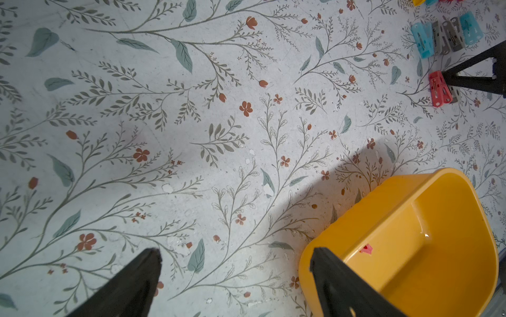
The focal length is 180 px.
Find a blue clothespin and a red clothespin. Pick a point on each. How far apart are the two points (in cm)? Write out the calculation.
Blue clothespin: at (424, 43), depth ~ 30.7 cm
Red clothespin: at (440, 90), depth ~ 30.4 cm
Offset across the image ~ 8.1 cm
Depth offset = 30.7 - 30.4 = 0.3 cm
Straight-line distance = sqrt(offset across the image**2 + depth offset**2) = sqrt(8.1**2 + 0.3**2) = 8.1 cm
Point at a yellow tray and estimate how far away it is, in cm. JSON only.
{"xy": [431, 265], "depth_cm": 26.5}
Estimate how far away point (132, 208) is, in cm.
18.5
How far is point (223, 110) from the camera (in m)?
0.22
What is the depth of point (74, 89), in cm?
17.8
